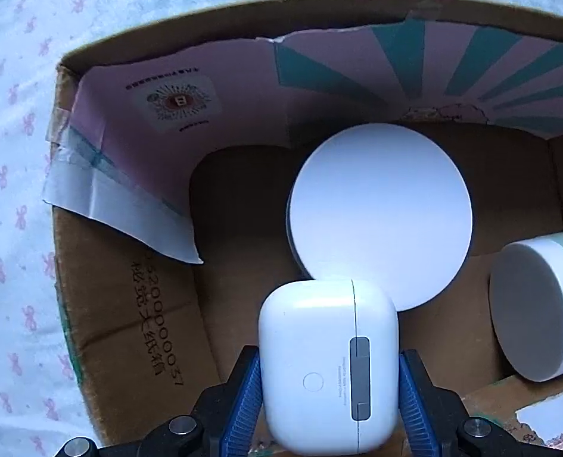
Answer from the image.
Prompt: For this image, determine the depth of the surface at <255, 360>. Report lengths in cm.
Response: 10.3 centimetres or so.

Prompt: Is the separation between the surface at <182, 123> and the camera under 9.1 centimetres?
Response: nope

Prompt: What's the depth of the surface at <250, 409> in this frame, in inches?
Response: Estimated at 3.6 inches.

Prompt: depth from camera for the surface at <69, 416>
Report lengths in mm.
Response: Its depth is about 175 millimetres.

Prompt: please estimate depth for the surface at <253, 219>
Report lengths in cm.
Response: The depth is 17.1 centimetres.

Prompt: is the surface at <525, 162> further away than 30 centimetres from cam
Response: nope

